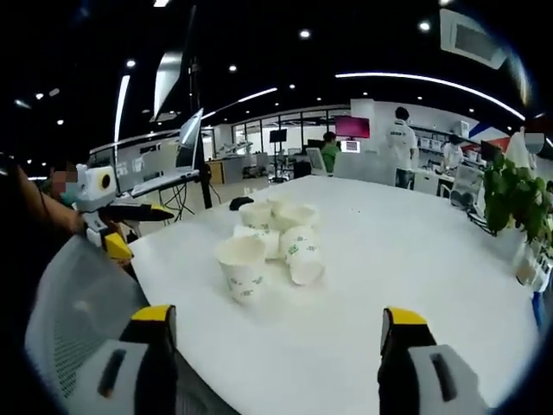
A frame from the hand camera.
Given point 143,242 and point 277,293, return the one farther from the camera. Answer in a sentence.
That would be point 143,242.
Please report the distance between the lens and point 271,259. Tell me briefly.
Around 0.361 metres.
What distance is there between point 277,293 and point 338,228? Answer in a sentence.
That's roughly 0.278 metres.
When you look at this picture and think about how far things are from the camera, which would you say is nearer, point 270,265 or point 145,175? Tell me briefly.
Going with point 270,265.
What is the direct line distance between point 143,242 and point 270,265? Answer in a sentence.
I'd say 0.414 metres.
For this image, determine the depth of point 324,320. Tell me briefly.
Roughly 0.216 metres from the viewpoint.
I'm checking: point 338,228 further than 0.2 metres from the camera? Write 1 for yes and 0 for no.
1
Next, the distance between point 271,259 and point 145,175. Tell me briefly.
roughly 6.081 metres
